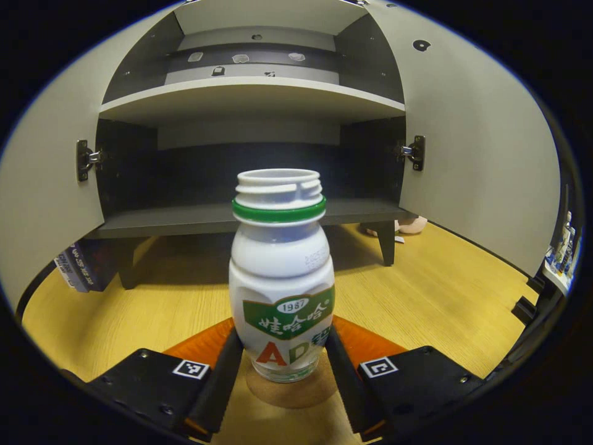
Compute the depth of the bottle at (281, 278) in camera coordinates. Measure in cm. 7.1 cm.
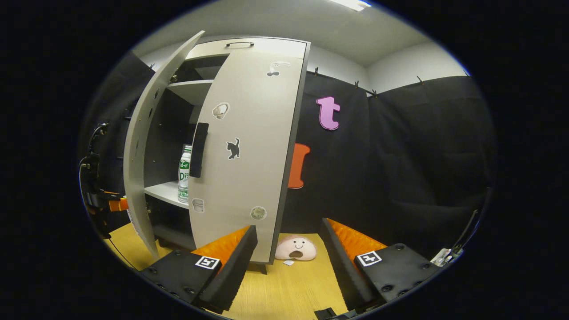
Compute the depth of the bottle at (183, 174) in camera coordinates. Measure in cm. 36.5 cm.
